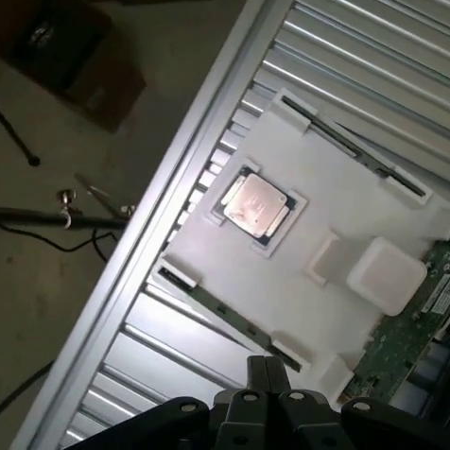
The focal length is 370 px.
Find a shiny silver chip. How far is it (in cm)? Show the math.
Location: (253, 203)
Edge pixels: (231, 188), (278, 222)
Size in pixels = √((278 - 231)² + (222 - 188)²) = 58 px
Physical size ≈ 4.7 cm
Distance from the camera = focal length · physical size / size in pixels = 370 · 4.7 / 58 = 30.0 cm
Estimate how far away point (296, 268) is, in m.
0.312
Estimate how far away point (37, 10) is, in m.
0.977
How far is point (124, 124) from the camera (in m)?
1.208
